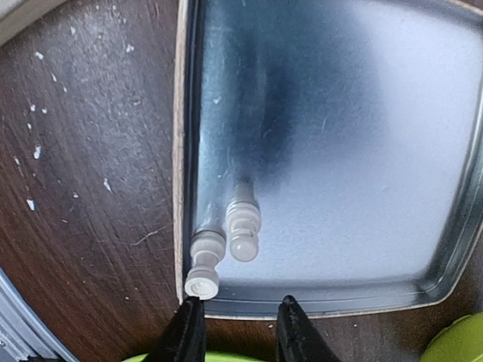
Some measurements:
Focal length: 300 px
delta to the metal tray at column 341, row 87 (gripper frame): Right by 4.2 cm, then up by 6.4 cm, then forward by 5.5 cm
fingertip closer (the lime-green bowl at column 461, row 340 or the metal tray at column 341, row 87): The metal tray
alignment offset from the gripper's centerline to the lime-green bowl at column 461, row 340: Right by 16.8 cm, then down by 10.2 cm
